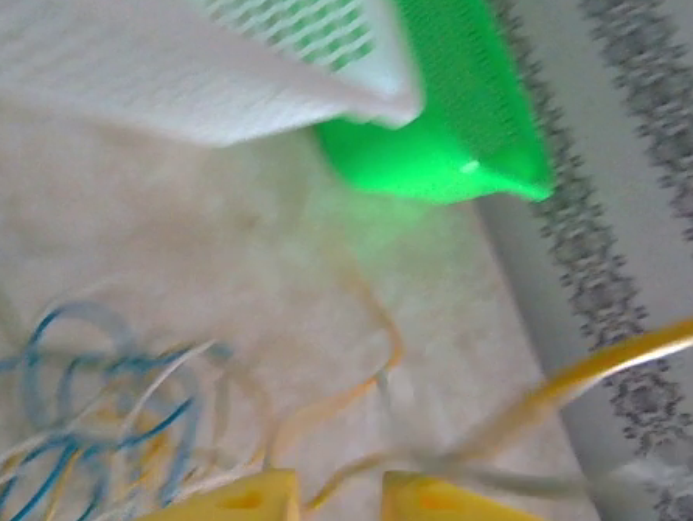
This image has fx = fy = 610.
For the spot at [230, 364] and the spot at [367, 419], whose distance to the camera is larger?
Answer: the spot at [367, 419]
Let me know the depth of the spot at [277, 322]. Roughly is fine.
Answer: about 13 inches
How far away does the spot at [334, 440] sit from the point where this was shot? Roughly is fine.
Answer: about 13 inches
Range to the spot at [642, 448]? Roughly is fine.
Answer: about 26 inches
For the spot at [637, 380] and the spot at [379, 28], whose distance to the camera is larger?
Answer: the spot at [637, 380]
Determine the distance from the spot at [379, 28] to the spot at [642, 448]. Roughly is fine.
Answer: about 22 inches
